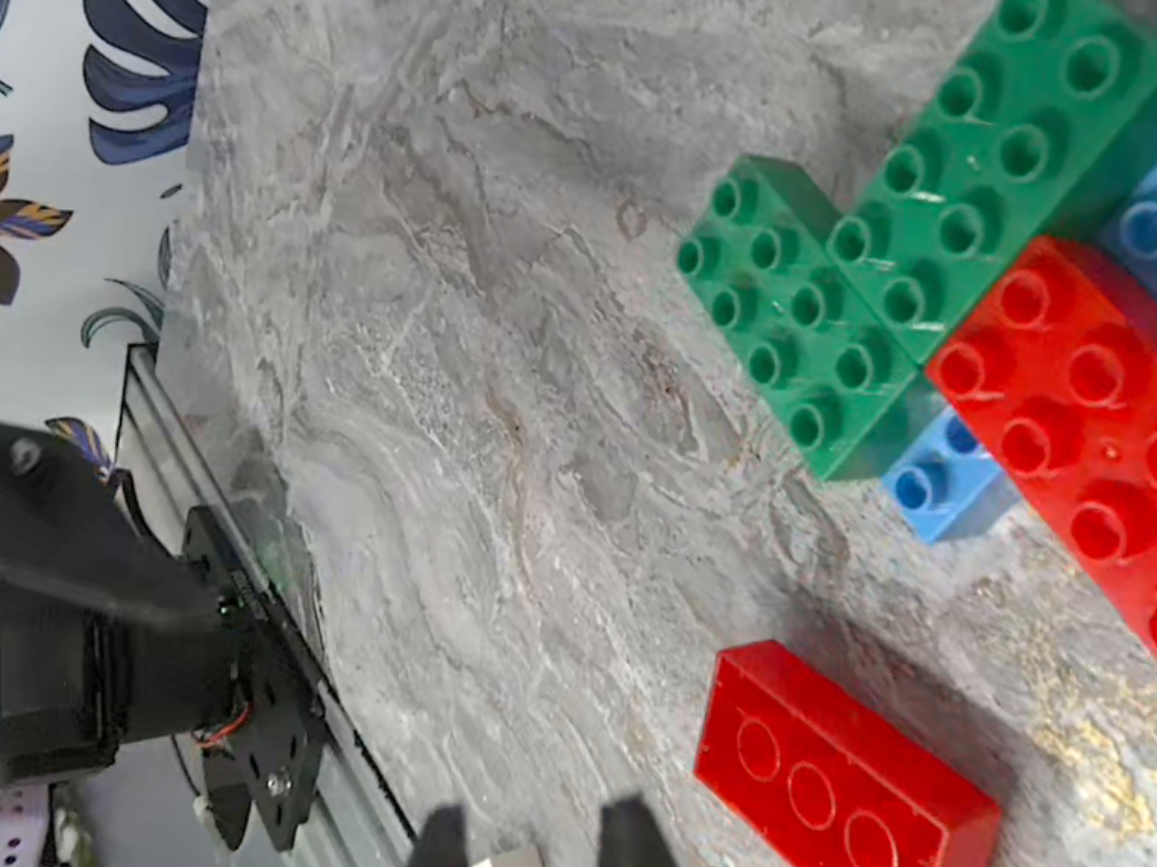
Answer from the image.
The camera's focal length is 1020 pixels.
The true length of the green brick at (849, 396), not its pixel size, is 6.6 centimeters.
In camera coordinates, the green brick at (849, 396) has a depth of 20.2 centimeters.
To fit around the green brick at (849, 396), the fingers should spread 2.7 centimeters.
